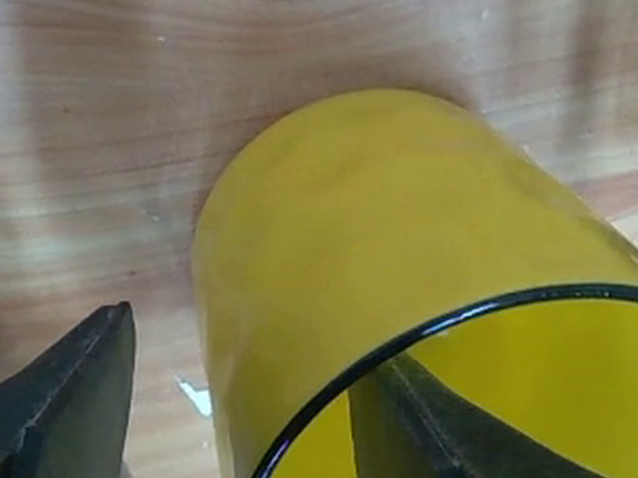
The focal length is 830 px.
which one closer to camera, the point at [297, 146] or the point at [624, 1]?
The point at [297, 146].
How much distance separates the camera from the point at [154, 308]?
Around 20.5 cm.
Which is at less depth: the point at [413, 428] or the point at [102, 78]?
The point at [413, 428].
